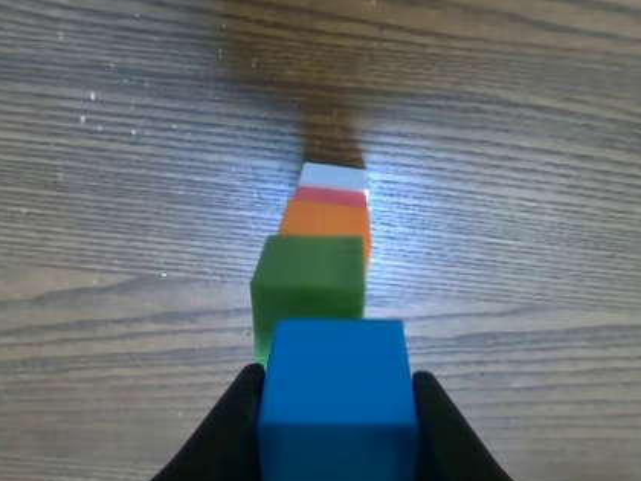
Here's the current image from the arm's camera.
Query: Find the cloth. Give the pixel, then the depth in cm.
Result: The camera can't see the cloth from here.
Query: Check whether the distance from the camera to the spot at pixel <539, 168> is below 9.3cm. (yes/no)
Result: No
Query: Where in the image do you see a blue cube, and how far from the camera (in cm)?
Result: <334, 394>, 7.9cm
